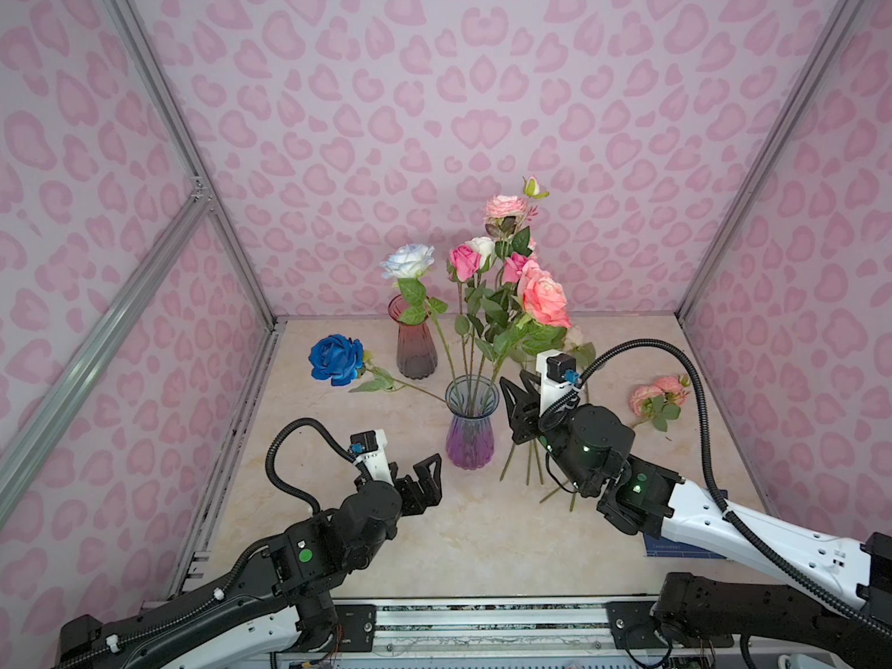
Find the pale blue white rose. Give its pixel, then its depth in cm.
(408, 262), 68.4 cm
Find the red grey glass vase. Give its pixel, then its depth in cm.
(417, 354), 103.3 cm
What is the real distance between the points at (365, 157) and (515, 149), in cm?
32.1
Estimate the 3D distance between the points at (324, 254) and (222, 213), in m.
0.241
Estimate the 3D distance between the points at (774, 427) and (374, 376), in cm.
86.5
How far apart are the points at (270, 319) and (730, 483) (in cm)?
122.5
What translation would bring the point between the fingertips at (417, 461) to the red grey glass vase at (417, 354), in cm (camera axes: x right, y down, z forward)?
-2.4, -18.3, 28.7
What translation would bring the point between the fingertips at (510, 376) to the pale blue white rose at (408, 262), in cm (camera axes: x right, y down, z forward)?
-16.3, -18.0, -0.8
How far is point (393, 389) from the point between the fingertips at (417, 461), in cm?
14.9
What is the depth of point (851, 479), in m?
0.760
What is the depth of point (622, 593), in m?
0.798
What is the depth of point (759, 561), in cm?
46.2
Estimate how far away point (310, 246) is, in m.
1.093
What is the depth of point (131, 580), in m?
0.760
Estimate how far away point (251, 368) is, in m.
1.189
